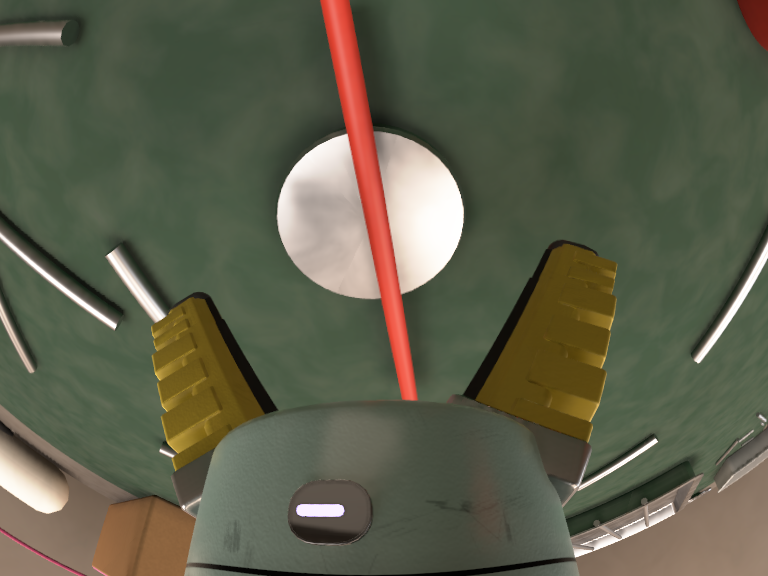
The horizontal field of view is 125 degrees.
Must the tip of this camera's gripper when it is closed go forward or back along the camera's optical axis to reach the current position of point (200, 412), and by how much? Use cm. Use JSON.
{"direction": "back", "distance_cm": 5.1}

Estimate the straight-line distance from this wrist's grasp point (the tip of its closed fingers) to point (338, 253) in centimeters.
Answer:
7.6

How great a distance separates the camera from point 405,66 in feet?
0.465

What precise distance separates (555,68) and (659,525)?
2855mm

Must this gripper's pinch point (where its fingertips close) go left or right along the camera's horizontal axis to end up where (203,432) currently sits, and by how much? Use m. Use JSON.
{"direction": "left", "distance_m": 0.038}

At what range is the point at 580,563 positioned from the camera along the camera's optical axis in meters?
1.688

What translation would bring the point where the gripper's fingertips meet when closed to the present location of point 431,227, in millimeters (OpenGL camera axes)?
(27, 36, -60)

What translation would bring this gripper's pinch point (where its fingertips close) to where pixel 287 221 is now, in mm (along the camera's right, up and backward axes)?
(-47, 39, -56)

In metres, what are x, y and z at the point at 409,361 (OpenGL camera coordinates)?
(0.017, -0.048, -0.225)

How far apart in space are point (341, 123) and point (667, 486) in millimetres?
921

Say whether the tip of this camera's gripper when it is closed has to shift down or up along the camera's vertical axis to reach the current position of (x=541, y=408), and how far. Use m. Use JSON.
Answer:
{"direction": "down", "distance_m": 0.017}

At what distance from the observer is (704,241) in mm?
196

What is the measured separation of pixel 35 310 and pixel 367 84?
1.209 ft

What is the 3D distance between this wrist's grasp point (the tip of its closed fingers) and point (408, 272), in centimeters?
7.9

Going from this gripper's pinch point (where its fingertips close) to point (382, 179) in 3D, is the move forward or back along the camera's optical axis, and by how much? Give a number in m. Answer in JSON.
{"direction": "forward", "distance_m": 0.044}

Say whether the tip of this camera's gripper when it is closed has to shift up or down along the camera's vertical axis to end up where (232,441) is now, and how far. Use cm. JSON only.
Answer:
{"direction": "down", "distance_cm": 1.9}

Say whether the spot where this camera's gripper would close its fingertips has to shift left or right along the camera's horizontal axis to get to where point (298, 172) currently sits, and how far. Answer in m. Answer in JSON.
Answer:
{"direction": "left", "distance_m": 0.039}

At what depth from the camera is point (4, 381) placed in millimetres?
319

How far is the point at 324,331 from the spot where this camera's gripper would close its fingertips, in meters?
0.130

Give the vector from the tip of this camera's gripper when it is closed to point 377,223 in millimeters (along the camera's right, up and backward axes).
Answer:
(-1, 35, -46)
